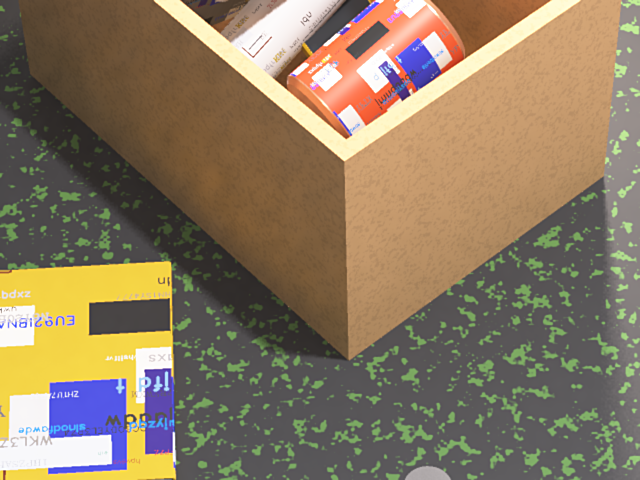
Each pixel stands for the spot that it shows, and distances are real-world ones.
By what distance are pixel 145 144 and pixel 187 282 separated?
112mm

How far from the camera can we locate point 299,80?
1.768 metres

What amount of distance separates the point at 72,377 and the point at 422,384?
250 millimetres

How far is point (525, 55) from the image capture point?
174.4 centimetres

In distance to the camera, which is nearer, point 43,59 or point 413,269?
point 413,269

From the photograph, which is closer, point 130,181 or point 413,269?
point 413,269

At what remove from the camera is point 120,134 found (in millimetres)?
1940

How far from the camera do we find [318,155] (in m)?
1.689

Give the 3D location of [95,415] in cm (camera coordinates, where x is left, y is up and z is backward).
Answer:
(15.9, -12.4, -179.7)

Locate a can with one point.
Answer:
(376, 63)

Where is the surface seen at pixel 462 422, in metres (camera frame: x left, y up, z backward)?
(-0.101, -0.129, -1.798)

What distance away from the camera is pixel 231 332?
6.078 ft

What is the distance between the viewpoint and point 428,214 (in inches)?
70.28

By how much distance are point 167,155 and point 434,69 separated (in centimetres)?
23.0

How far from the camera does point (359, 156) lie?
65.86 inches

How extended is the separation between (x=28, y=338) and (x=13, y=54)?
0.960 feet

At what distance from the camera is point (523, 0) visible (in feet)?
6.124
